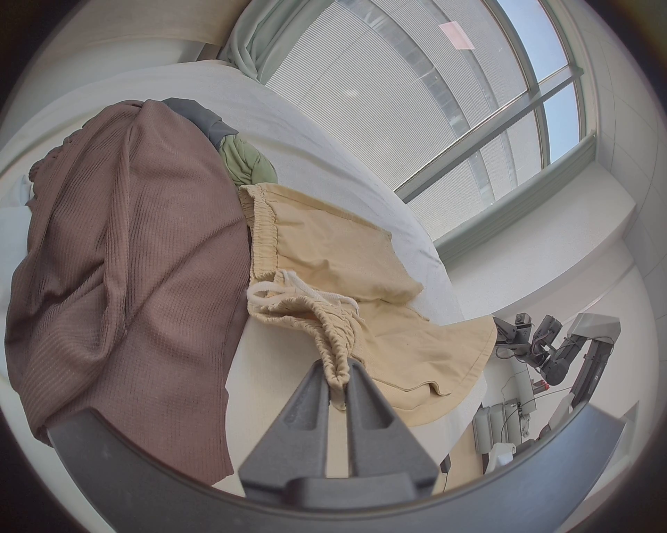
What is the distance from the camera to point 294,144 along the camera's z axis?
1.468 ft

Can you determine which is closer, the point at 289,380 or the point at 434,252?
the point at 289,380

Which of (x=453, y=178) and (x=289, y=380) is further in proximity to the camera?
(x=453, y=178)

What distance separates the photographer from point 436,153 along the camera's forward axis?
1.170 metres

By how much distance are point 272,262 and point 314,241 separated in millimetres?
75

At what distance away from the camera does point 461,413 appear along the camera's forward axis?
383mm

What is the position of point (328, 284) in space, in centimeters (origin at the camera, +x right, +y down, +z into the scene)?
(-0.7, 2.4, 24.3)

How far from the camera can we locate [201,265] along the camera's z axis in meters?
0.138

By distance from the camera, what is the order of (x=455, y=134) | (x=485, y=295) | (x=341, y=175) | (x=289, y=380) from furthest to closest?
(x=485, y=295), (x=455, y=134), (x=341, y=175), (x=289, y=380)

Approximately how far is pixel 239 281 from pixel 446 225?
193.8 centimetres

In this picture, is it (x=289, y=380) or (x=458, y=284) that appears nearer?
(x=289, y=380)

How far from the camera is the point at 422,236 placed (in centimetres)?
118.0

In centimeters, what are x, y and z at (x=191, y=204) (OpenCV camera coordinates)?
(-13.6, -5.9, 13.9)

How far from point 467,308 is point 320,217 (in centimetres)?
209.8

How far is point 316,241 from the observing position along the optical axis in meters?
0.261

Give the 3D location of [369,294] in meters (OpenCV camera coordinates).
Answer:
(0.060, 0.046, 0.297)

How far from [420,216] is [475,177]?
0.618 meters

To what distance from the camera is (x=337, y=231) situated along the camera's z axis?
0.351m

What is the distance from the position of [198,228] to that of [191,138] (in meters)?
0.136

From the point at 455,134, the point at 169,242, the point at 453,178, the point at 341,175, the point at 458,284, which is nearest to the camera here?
the point at 169,242

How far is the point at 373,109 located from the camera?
3.021 ft

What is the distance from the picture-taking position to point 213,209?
160 millimetres

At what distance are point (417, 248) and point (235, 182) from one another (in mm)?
825
